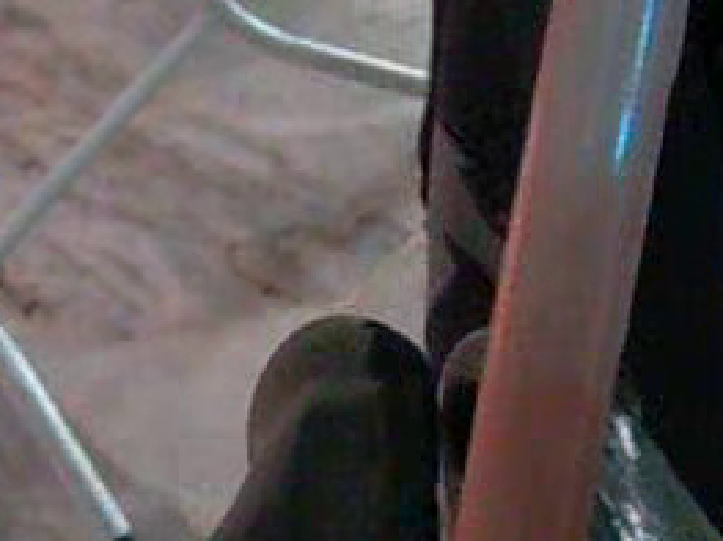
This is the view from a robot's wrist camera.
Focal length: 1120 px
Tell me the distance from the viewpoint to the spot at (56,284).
100.5 cm

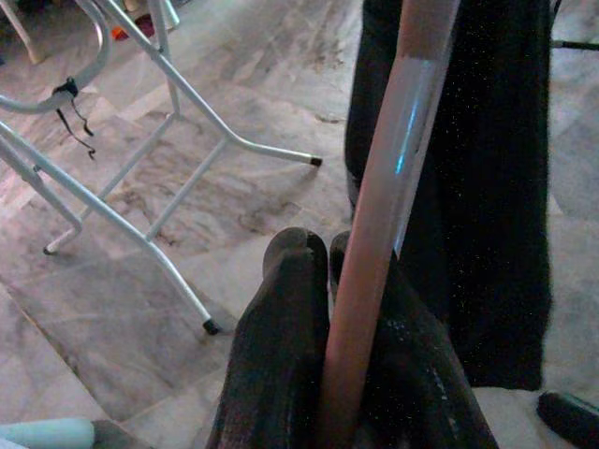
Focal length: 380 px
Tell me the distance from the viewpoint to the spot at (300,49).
134.4 cm

